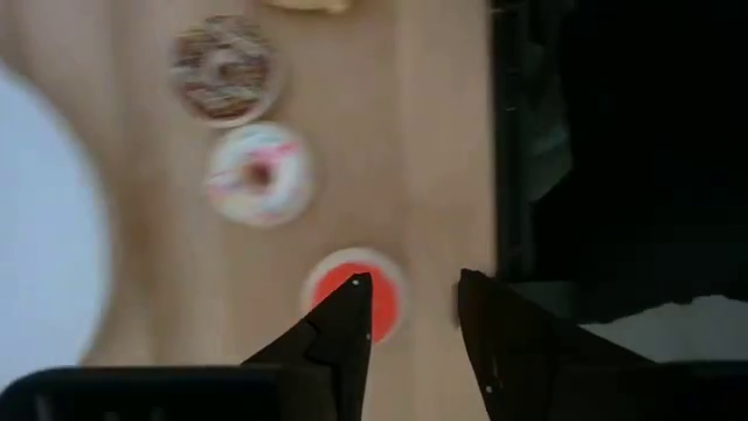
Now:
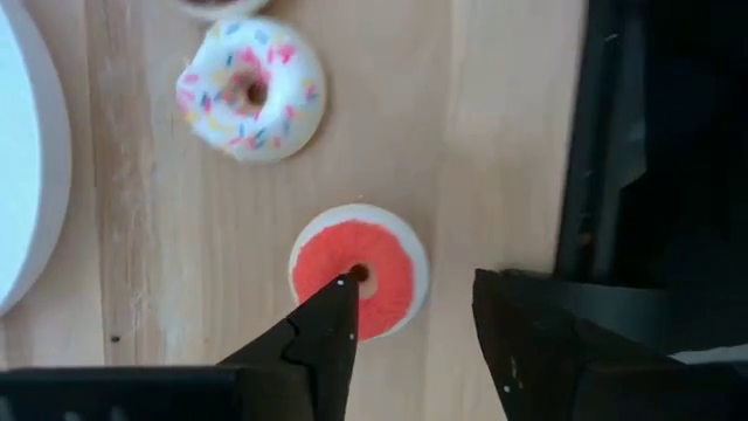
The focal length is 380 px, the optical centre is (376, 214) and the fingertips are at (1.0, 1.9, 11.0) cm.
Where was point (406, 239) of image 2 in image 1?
[388, 269]
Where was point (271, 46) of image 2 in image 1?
[275, 146]
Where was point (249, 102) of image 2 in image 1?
[262, 186]
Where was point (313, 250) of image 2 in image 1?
[323, 287]
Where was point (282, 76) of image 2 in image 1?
[286, 167]
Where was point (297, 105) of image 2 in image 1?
[299, 185]
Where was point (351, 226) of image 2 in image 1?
[346, 266]
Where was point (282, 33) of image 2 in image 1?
[281, 135]
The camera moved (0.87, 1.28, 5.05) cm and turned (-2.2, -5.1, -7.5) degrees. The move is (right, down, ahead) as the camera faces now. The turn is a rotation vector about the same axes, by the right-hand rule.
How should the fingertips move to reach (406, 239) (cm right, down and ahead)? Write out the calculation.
Same point in image 1: (388, 269)
Lens distortion: small
Without the rotation = (388, 269) rotated by (2.2, 5.1, 7.5) degrees = (415, 258)
Disparity in y = 258 − 239 = 19 px
Pixels from centre = 258 − 214 = 44 px
Depth = (focal length × move down − pixels from centre × move ahead) ÷ disparity = (380 × 1.28 − 44 × 5.05) ÷ 19 = (486.4 − 222.2) ÷ 19 = 264.2 ÷ 19 = 13.9 cm
Right of the camera = (x − centre x) × depth ÷ focal length = (406 − 376) × 13.9 ÷ 380 = 1.1 cm
Down from the camera = (y − centre y) × depth ÷ focal length = (239 − 214) × 13.9 ÷ 380 = 0.9 cm
Offset = (right, down, depth) − fingertips = (1.1, 0.9, 13.9) − (1.0, 1.9, 11.0) = (0.1, -1.0, 2.9) cm
Between the fingers? no
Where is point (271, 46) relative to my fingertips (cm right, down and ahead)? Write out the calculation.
Same point in image 1: (275, 146)
Lens distortion: small
Without the rotation = (275, 146) rotated by (2.2, 5.1, 7.5) degrees = (320, 122)
Disparity in y = 122 − 46 = 76 px
Pixels from centre = 122 − 214 = -92 px
Depth = (focal length × move down − pixels from centre × move ahead) ÷ disparity = (380 × 1.28 − (-92) × 5.05) ÷ 76 = (486.4 − (-464.6)) ÷ 76 = 951 ÷ 76 = 12.5 cm
Right of the camera = (x − centre x) × depth ÷ focal length = (271 − 376) × 12.5 ÷ 380 = -3.5 cm
Down from the camera = (y − centre y) × depth ÷ focal length = (46 − 214) × 12.5 ÷ 380 = -5.5 cm
Offset = (right, down, depth) − fingertips = (-3.5, -5.5, 12.5) − (1.0, 1.9, 11.0) = (-4.5, -7.4, 1.5) cm
Between the fingers? no
